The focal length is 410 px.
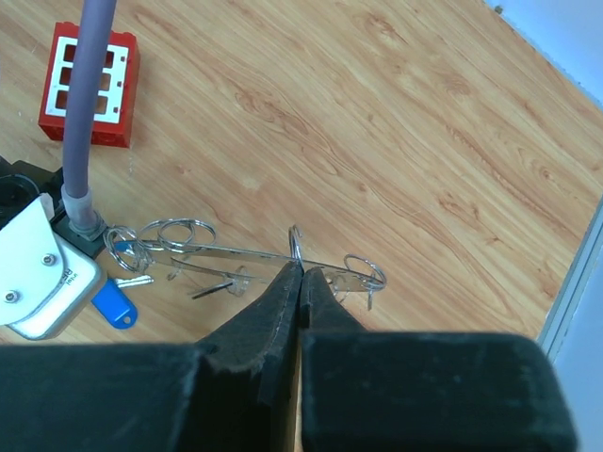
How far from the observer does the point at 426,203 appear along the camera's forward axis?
0.441 m

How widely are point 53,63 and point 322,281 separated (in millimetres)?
346

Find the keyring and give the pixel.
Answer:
(235, 252)

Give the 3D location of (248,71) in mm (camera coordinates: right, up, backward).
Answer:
(-55, 162, -422)

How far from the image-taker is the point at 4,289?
174mm

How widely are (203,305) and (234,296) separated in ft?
0.090

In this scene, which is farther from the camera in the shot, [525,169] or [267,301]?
[525,169]

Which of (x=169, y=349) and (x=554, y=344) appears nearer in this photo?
(x=169, y=349)

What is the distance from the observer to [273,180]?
1.323ft

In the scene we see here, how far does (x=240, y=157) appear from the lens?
0.400 metres

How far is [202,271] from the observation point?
14.51 inches

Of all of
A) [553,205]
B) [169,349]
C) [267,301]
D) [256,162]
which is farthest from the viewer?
[553,205]

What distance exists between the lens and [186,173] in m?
0.384

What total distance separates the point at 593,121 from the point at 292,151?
434 mm

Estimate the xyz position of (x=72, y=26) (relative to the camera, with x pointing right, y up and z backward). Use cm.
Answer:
(-19.8, 17.2, -35.3)

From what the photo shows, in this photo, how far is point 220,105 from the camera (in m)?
0.406

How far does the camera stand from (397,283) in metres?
0.413

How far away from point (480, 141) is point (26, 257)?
465 mm
